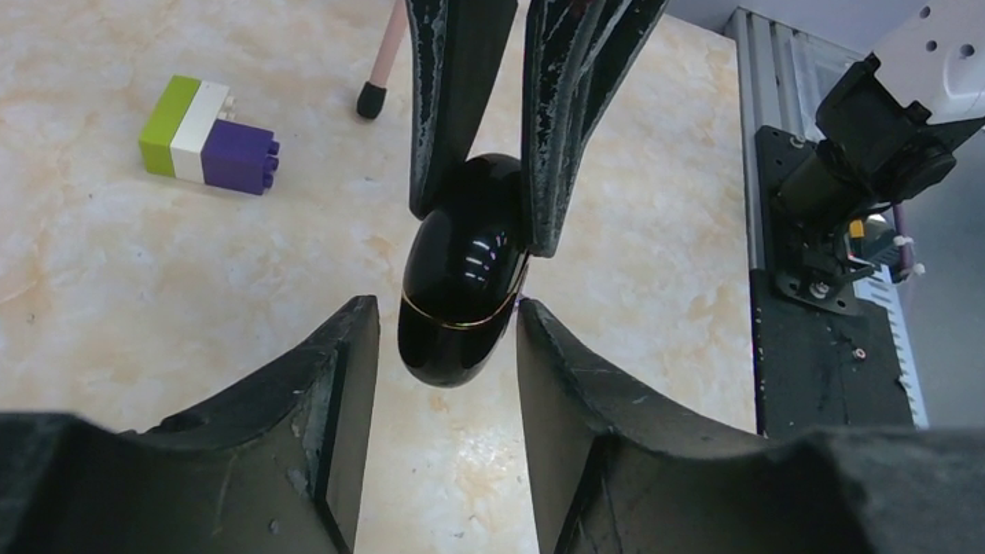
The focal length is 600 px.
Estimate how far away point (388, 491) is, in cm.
31.7
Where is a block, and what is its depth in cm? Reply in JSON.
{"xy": [160, 131], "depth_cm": 37.6}
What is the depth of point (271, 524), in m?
0.063
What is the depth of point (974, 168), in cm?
61.8
